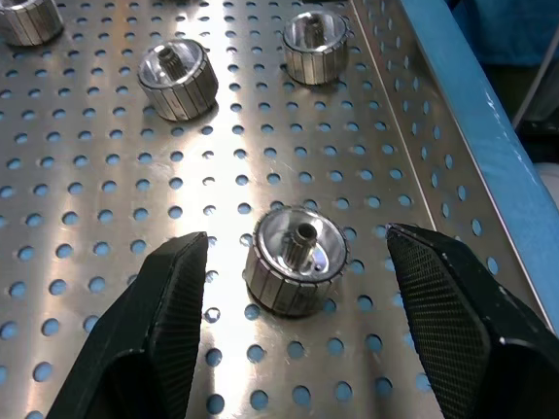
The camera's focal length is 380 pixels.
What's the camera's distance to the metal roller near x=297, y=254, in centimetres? About 13 centimetres from the camera.
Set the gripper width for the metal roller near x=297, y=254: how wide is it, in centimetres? I'd estimate 3 centimetres.
